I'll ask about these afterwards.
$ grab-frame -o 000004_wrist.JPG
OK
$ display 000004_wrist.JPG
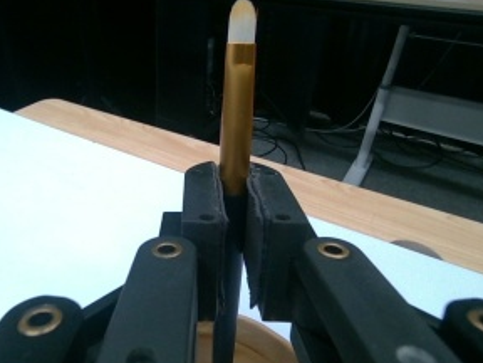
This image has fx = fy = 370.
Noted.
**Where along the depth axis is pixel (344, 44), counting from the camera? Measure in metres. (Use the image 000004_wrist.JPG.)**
Around 1.73 meters.

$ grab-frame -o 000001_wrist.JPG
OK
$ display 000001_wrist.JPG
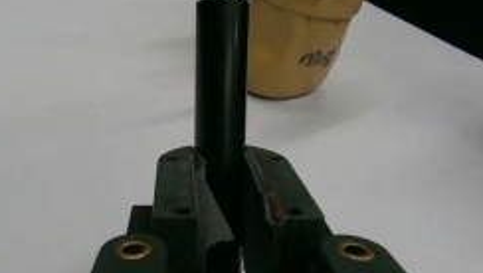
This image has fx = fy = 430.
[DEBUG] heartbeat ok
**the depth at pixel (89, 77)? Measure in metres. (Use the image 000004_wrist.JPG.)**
It's 1.38 meters away.

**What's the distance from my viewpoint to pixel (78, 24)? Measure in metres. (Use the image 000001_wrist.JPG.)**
Roughly 0.31 meters.

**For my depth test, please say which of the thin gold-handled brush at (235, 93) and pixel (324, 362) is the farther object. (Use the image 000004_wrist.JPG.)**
the thin gold-handled brush at (235, 93)

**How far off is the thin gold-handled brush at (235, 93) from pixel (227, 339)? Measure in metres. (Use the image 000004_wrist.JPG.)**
It's about 0.07 meters.

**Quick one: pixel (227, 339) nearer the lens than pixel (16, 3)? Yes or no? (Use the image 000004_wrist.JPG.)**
yes

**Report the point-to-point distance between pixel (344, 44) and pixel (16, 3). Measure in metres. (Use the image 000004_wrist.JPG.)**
I get 1.35 meters.

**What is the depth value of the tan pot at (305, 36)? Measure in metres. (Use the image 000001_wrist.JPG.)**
Approximately 0.28 meters.

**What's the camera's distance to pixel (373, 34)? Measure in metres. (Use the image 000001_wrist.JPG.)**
0.49 meters from the camera.

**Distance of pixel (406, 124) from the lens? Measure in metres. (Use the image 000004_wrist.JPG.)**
That's 1.54 meters.

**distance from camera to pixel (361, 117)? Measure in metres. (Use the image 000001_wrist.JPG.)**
Roughly 0.32 meters from the viewpoint.

